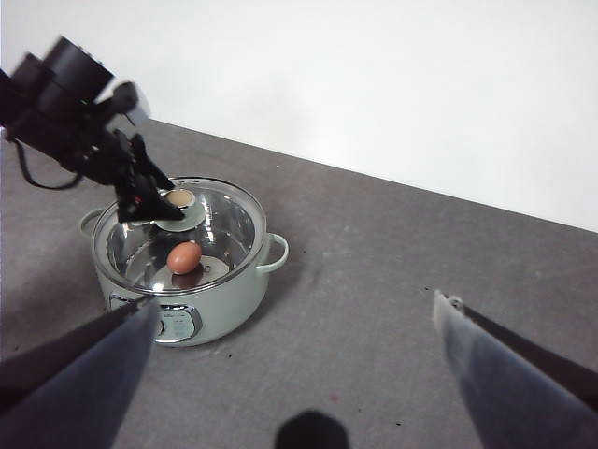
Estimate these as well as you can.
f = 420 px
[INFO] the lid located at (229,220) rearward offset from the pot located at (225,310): 10.6 cm
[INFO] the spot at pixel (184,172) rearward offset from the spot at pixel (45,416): 82.6 cm
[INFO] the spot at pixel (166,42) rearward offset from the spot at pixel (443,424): 36.7 cm
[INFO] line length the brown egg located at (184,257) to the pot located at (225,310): 11.4 cm
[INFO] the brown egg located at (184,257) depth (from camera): 62.3 cm
